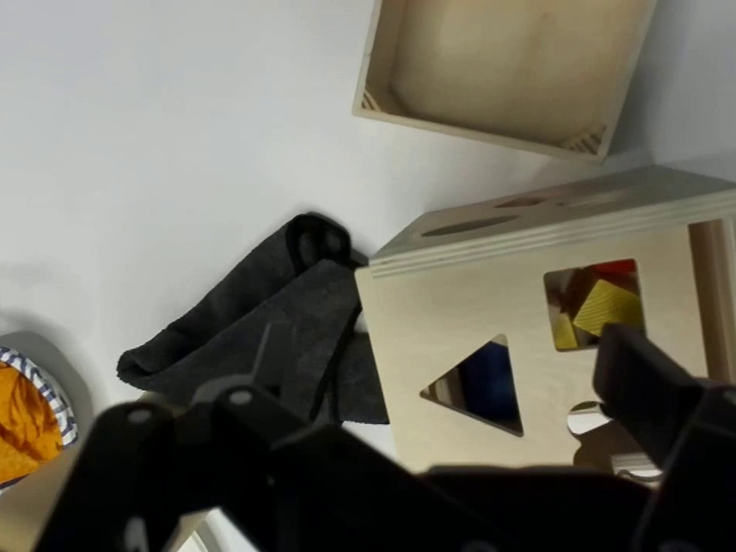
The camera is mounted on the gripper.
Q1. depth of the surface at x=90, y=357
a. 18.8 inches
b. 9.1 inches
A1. a. 18.8 inches

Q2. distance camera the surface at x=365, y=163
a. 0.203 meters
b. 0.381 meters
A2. b. 0.381 meters

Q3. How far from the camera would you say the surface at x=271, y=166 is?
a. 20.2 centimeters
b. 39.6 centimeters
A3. b. 39.6 centimeters

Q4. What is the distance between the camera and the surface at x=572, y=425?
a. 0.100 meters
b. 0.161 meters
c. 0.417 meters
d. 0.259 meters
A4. d. 0.259 meters

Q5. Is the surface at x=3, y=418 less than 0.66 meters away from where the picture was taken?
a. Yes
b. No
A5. a. Yes

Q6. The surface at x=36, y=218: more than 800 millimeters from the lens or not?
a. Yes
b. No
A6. b. No

